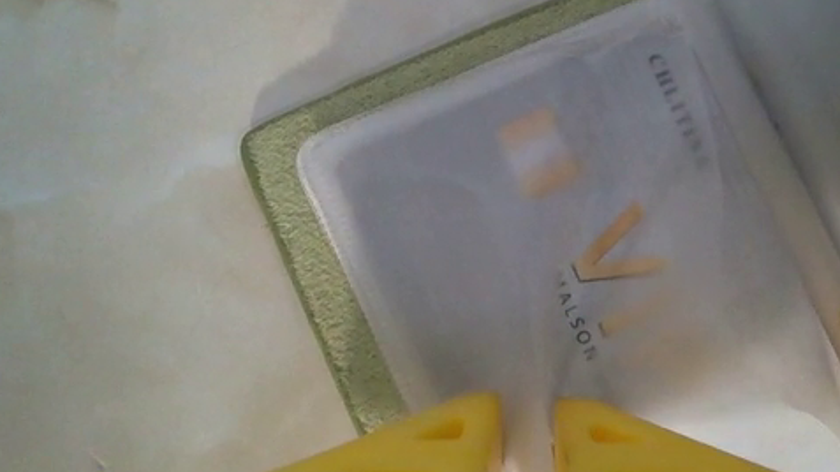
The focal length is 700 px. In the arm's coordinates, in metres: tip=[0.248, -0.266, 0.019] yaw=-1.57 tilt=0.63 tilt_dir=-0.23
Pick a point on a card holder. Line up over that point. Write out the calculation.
Card holder: pixel (294, 228)
Going straight down, the gripper lands at: (526, 431)
Offset right in the image ≈ -0.033 m
Offset up in the image ≈ 0.027 m
Image right, in the arm's axes = (cos(yaw), sin(yaw)) = (cos(-1.57), sin(-1.57)) = (0.001, -1.000)
Image up, in the arm's axes = (-sin(yaw), cos(yaw)) = (1.000, 0.001)
Move = offset right · image right + offset up · image up = -0.033 · (0.001, -1.000) + 0.027 · (1.000, 0.001) = (0.027, 0.033) m
Goal = tip + move = (0.248, -0.266) + (0.027, 0.033) = (0.275, -0.233) m
Length of the move = √(0.027² + 0.033²) = 0.043 m
Lined up already (within 0.02 m)? 0.043 ≥ 0.02, so no
